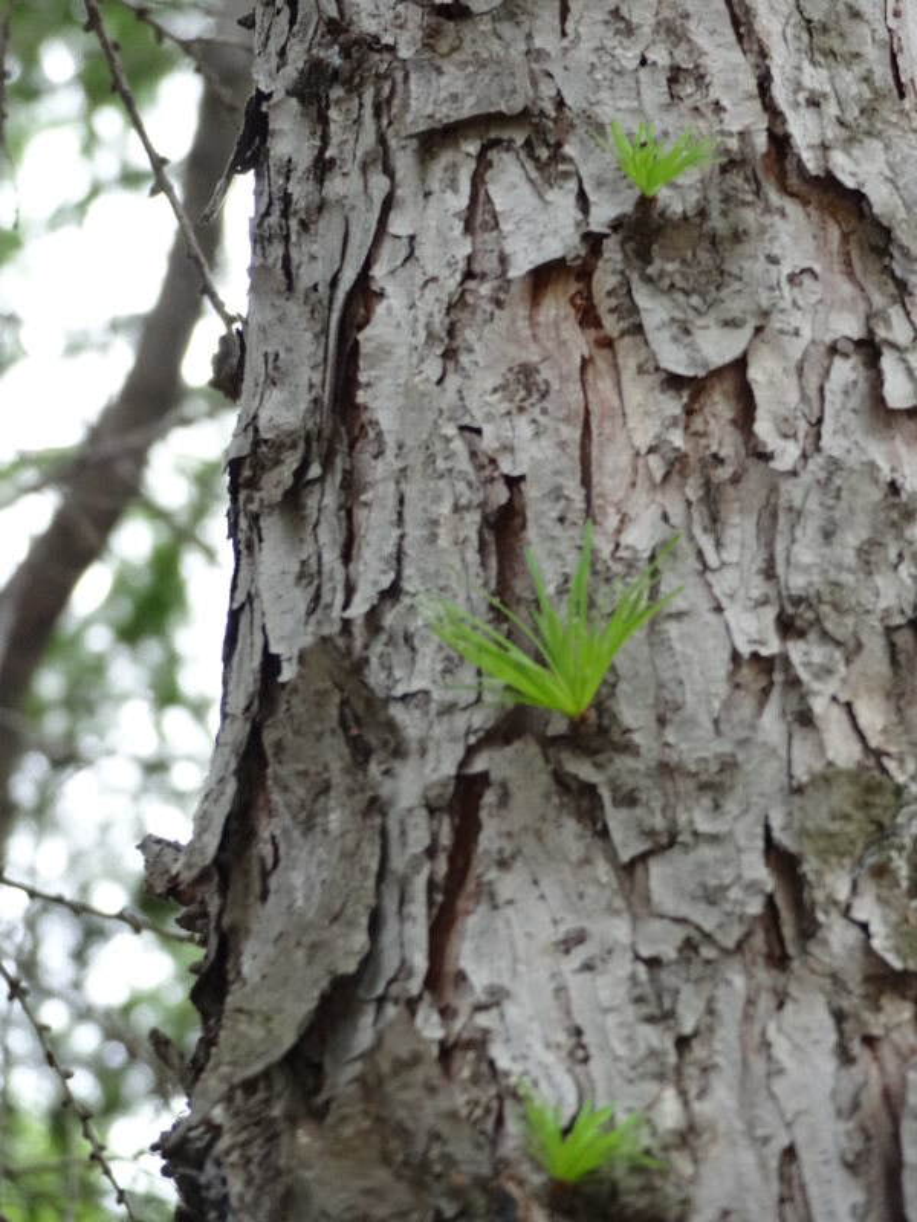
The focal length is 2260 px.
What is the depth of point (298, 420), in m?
0.553
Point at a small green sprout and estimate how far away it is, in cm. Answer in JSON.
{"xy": [554, 637], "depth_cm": 48.0}
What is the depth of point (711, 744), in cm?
48.3
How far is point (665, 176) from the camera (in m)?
0.538
